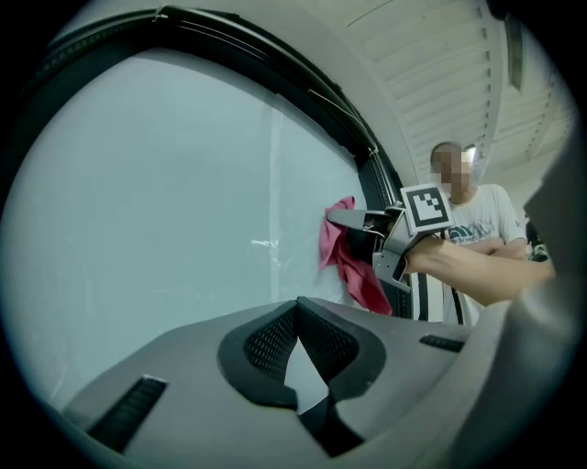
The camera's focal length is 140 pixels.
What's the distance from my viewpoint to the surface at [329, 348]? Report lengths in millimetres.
I'd estimate 68 mm.
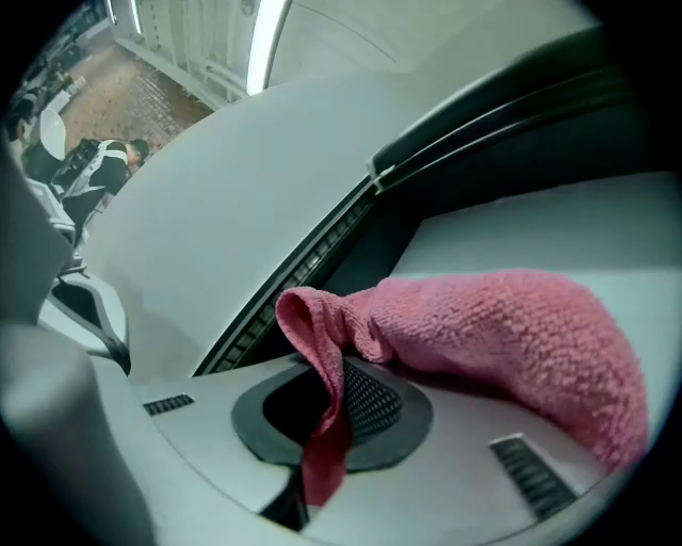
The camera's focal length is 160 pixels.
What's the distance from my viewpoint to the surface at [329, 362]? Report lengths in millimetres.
I'd estimate 81 mm.
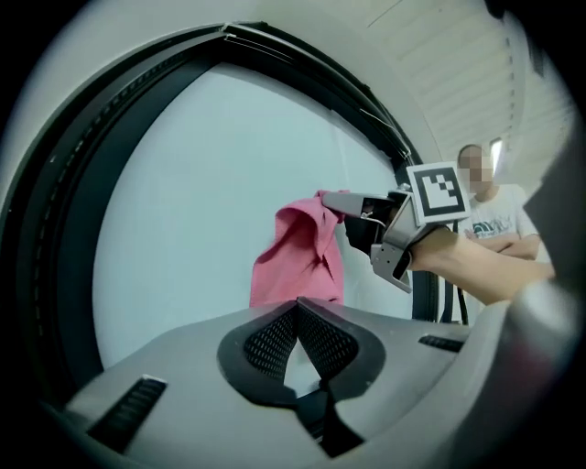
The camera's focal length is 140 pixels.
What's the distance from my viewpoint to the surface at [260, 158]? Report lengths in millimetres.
I'd estimate 200 mm.
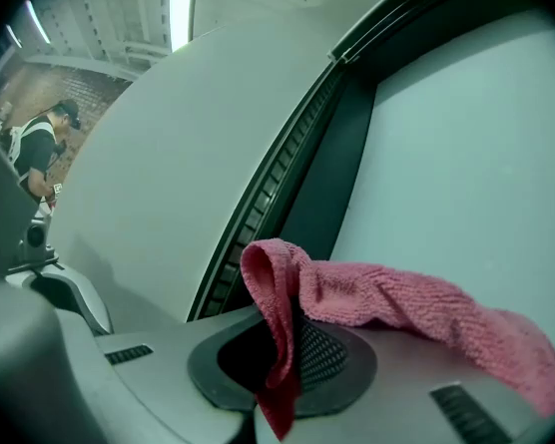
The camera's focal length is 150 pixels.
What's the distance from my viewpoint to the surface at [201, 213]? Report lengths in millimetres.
I'd estimate 184 mm.
